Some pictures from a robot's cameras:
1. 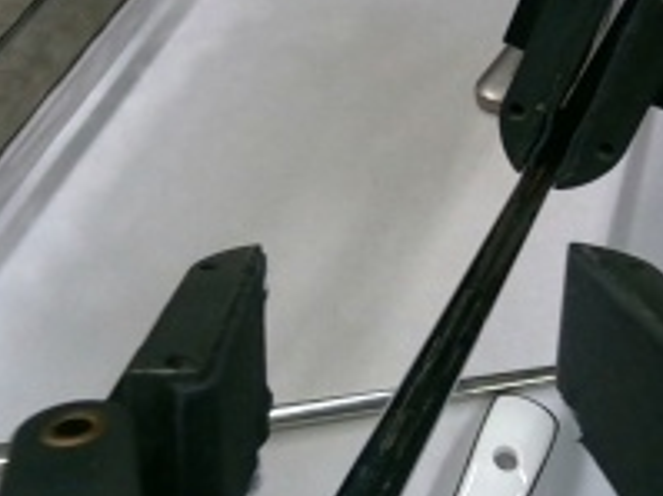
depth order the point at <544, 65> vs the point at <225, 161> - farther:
the point at <225, 161>
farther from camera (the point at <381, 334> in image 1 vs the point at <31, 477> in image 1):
the point at <381, 334> in image 1
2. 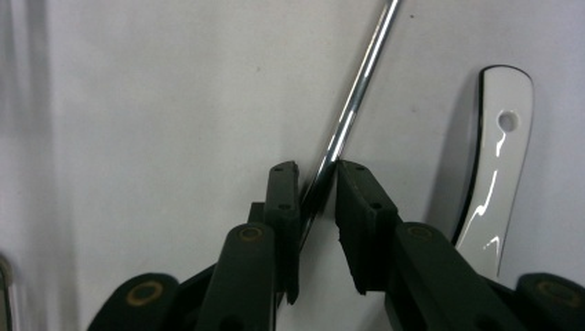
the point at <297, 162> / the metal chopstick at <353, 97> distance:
3.0 cm
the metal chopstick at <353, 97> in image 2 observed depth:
10.4 cm
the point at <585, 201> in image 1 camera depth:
21.4 cm
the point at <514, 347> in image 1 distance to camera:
19.3 cm
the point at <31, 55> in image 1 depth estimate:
23.7 cm
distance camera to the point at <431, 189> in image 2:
10.6 cm
